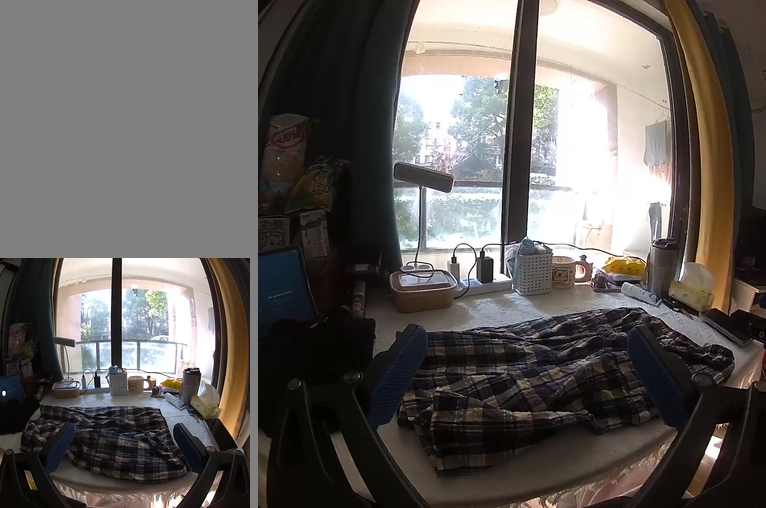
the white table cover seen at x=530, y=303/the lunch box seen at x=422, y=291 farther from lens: The white table cover
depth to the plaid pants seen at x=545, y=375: 0.277 metres
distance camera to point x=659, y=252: 0.562 metres
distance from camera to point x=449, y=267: 0.669 metres
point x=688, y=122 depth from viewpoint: 0.721 metres
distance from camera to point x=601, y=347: 0.360 metres
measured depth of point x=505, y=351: 0.359 metres
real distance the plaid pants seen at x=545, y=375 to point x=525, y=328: 0.183 metres
